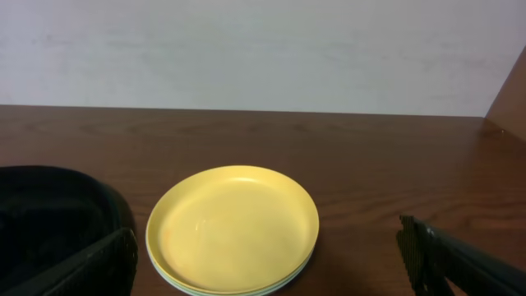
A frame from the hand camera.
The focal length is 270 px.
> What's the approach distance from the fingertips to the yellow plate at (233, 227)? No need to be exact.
The approach-axis offset between the TCP and the yellow plate at (233, 227) is 17 cm.
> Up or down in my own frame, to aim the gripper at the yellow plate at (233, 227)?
For pointing at the yellow plate at (233, 227), the required vertical shift in the gripper frame is down.
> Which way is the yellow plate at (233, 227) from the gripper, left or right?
Relative to the end effector, the yellow plate at (233, 227) falls on the left.
